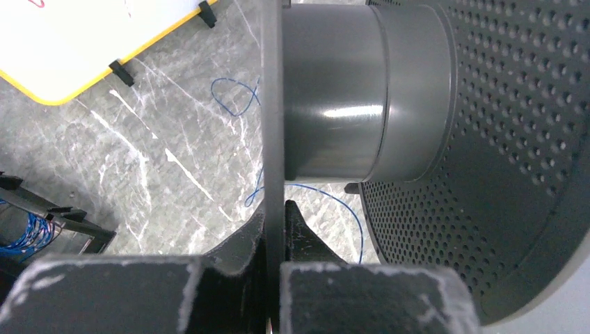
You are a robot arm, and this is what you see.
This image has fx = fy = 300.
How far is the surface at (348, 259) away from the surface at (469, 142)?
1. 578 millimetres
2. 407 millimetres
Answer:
2.
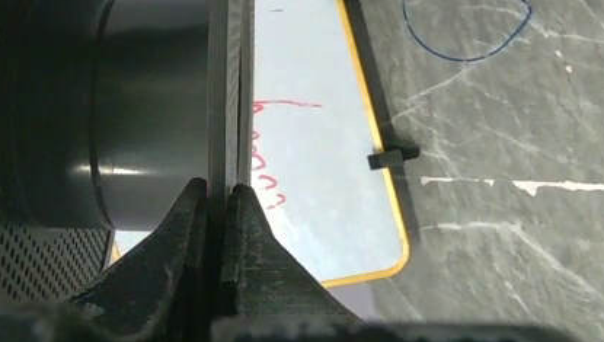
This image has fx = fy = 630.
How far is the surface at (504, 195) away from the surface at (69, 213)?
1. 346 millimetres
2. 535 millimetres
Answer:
1.
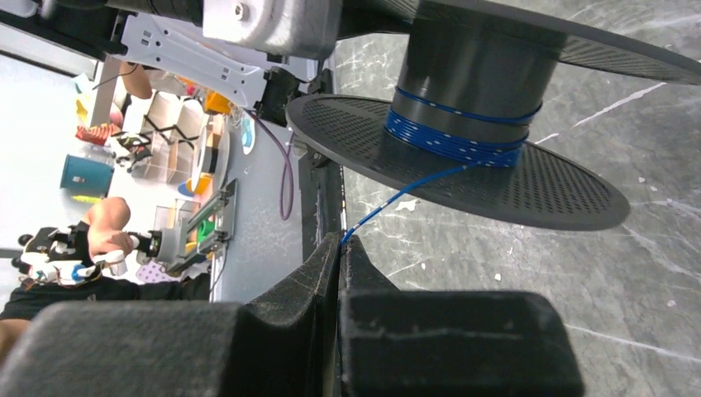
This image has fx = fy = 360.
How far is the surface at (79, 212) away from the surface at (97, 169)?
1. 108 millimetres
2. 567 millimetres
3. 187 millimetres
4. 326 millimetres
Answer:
4.
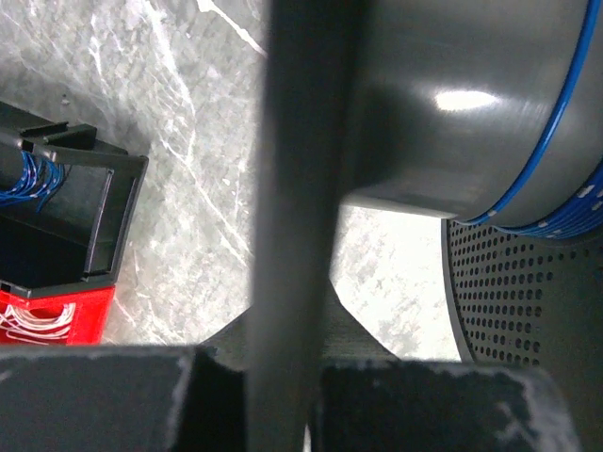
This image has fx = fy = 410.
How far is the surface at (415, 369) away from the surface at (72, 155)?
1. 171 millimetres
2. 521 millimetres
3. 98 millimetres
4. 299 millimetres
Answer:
4.
